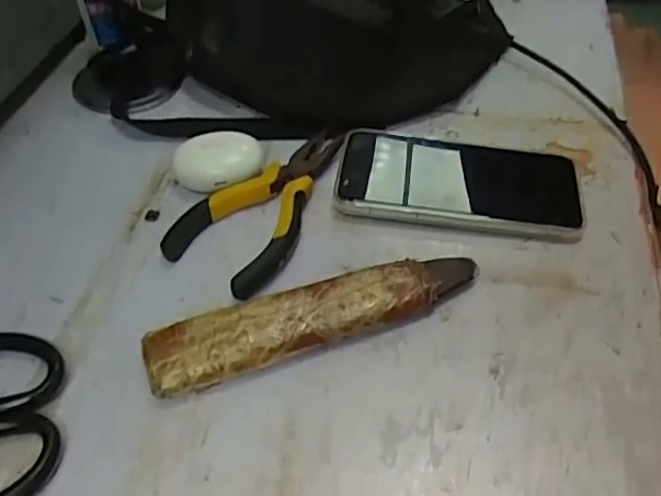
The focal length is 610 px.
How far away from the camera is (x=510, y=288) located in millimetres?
362

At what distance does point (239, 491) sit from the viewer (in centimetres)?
28.8

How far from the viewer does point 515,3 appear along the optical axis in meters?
0.60

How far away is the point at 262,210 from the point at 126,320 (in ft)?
0.36

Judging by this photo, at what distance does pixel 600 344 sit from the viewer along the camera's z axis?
13.14 inches

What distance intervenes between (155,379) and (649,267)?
297 mm

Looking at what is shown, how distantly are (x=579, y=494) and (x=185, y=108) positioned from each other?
0.38m

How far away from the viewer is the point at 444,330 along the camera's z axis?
1.127 feet

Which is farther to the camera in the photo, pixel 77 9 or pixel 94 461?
pixel 77 9

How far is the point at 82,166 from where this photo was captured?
0.44 metres

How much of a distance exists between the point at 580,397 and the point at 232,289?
0.652 feet

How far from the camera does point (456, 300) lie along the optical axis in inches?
14.01

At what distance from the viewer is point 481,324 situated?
34.7 cm

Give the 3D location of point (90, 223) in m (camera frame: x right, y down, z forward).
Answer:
(-0.155, -0.016, 0.407)

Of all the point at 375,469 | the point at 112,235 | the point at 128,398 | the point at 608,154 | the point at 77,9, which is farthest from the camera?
the point at 77,9

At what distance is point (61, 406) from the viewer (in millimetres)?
318

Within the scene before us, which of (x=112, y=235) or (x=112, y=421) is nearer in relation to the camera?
(x=112, y=421)

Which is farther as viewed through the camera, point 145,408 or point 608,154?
point 608,154

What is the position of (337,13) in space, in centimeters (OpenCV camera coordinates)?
(0.6, -18.7, 48.9)

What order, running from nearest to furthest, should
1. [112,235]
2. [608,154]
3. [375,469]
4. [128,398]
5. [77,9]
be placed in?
[375,469]
[128,398]
[112,235]
[608,154]
[77,9]

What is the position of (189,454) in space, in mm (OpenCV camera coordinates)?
(-68, 99, 299)

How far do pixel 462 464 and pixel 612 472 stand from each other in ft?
0.23

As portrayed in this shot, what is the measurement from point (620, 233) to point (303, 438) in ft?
0.80
